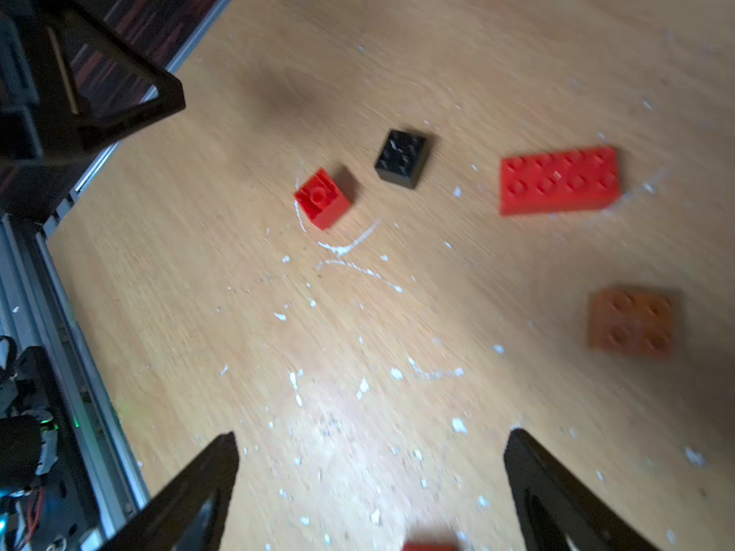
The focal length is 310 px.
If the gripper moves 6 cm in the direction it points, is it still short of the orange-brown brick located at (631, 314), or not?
yes
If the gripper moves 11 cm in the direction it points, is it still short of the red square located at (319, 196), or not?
yes
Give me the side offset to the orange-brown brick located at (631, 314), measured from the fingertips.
right 14.1 cm
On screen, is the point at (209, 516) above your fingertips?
no
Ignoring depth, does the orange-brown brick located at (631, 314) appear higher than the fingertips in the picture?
yes
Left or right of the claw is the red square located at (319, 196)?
left
